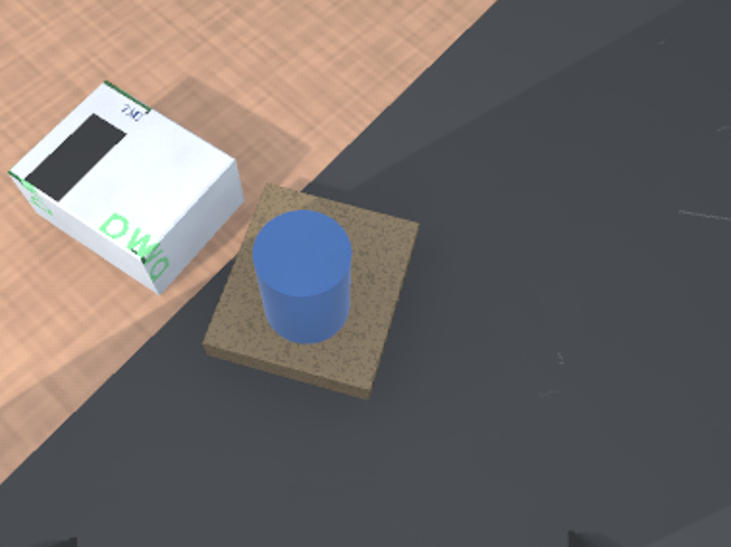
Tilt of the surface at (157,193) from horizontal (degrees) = 0°
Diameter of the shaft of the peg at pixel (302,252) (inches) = 1 inch
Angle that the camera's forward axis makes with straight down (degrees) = 28°
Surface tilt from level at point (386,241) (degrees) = 0°
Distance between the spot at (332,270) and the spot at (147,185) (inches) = 3 inches
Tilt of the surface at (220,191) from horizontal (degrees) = 89°
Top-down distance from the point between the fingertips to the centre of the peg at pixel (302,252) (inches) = 4 inches
